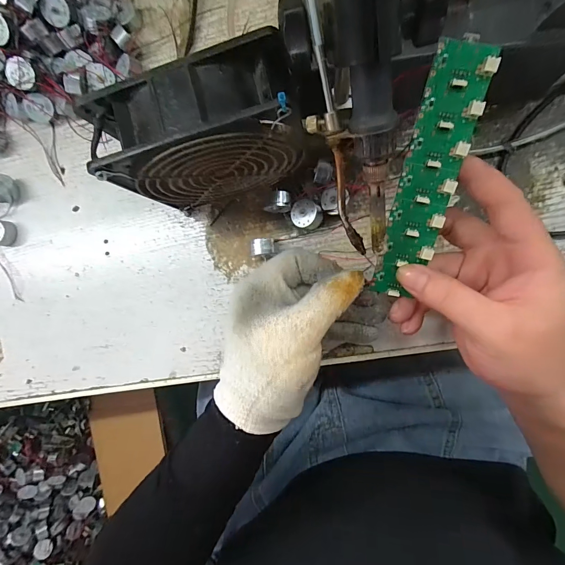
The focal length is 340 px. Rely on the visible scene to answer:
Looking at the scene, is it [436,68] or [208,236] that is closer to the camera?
[436,68]

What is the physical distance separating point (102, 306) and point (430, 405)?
1.173 ft

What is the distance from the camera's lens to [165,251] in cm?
30.6

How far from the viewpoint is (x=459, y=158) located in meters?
0.187

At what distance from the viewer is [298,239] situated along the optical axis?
0.287 metres

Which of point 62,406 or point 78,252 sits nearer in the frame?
point 78,252

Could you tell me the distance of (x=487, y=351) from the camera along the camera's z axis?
0.185 m

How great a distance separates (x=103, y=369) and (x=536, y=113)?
0.422 metres

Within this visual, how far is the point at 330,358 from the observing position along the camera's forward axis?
284 mm

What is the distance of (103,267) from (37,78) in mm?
169

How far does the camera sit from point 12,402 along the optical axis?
33.0cm

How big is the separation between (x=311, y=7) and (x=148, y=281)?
24.1 cm

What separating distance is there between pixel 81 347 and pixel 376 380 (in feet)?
1.046

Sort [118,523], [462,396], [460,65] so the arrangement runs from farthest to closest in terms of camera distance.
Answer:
[462,396]
[118,523]
[460,65]

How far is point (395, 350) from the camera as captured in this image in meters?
0.274

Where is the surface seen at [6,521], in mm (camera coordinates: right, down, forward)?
(-383, 332, 468)

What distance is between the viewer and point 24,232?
0.328 metres

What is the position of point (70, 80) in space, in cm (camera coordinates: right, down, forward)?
(-17.5, -16.7, 27.9)

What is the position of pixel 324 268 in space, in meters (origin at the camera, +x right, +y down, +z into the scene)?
(0.027, -0.009, 0.222)

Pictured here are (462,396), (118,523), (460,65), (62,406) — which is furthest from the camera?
(62,406)

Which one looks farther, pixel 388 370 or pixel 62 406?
pixel 62 406

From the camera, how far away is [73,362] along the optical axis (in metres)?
0.318

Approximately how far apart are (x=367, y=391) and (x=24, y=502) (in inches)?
20.29
